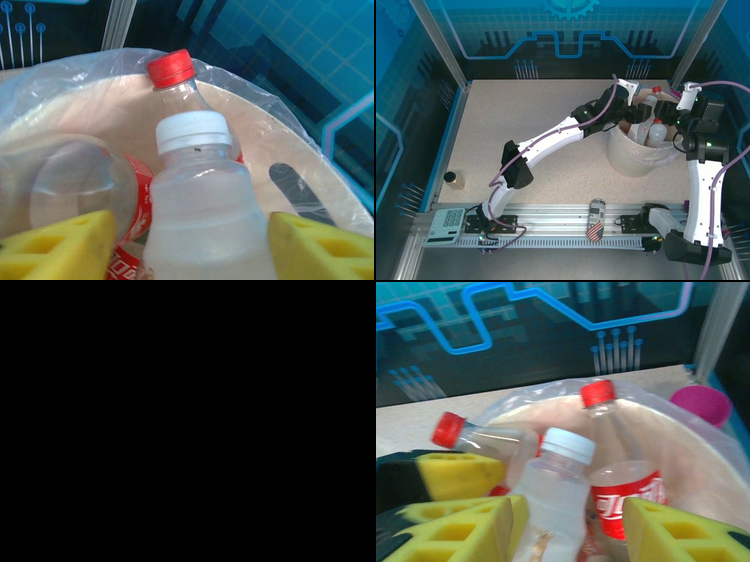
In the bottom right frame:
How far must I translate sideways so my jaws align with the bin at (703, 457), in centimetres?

Probably 10 centimetres right.

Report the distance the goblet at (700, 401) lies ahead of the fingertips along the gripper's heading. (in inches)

Approx. 11 inches.

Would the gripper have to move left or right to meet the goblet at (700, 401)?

For the goblet at (700, 401), it's right.

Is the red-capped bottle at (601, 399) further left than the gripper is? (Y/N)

N.

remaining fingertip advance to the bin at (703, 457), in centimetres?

Roughly 7 centimetres ahead of the tips.

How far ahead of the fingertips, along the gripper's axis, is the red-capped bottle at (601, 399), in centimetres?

About 11 centimetres, forward only.

